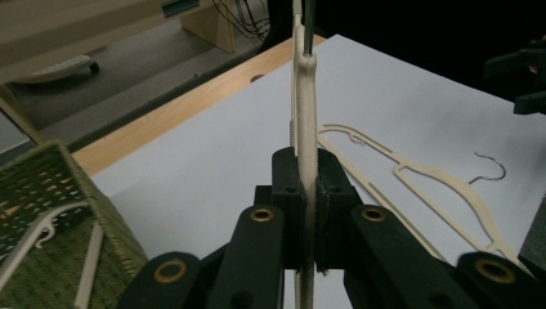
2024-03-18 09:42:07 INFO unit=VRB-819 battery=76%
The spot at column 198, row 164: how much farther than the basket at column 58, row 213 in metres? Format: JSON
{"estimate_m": 0.098}
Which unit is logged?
VRB-819
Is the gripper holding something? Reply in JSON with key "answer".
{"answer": "yes"}
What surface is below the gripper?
It is a white tabletop with a light wooden edge.
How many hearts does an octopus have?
An octopus has three hearts.
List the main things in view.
cream hangers, green woven basket, black gripper, table, cables
